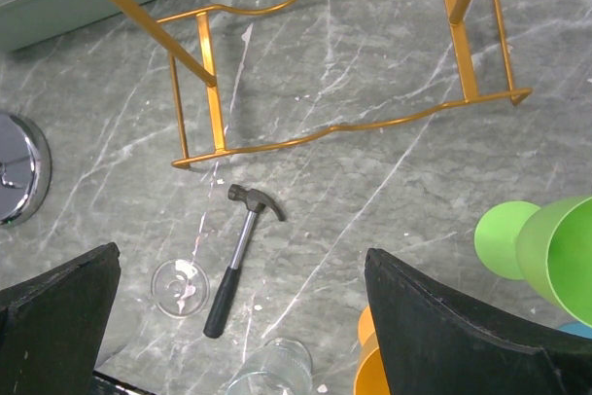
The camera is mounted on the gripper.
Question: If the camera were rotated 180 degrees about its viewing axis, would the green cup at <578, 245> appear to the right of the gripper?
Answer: no

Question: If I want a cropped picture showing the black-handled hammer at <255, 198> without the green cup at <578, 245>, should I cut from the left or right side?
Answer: right

